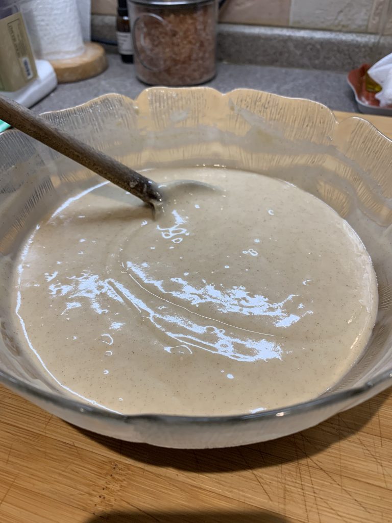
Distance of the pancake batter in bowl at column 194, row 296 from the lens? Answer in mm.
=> 359mm
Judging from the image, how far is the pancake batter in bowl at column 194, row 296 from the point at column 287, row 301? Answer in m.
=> 0.054m
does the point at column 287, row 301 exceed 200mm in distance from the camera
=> Yes
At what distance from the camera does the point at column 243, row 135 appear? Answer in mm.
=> 436mm
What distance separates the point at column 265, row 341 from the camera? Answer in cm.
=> 34.1cm
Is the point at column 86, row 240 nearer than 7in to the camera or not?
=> No
